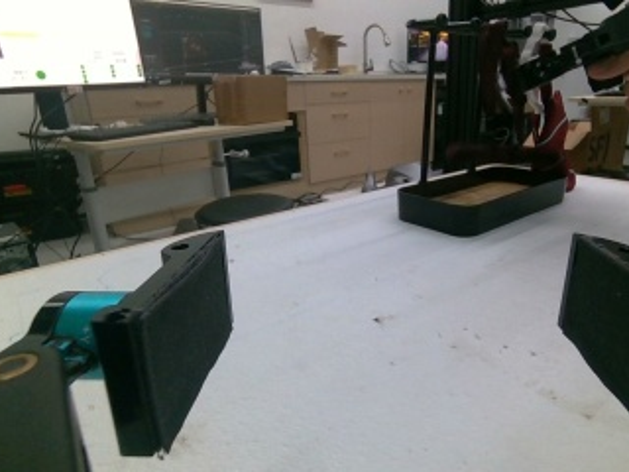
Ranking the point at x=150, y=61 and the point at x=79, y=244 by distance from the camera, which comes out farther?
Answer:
The point at x=79, y=244.
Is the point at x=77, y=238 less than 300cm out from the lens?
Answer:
Yes.
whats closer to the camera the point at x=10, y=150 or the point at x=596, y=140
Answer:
The point at x=596, y=140.
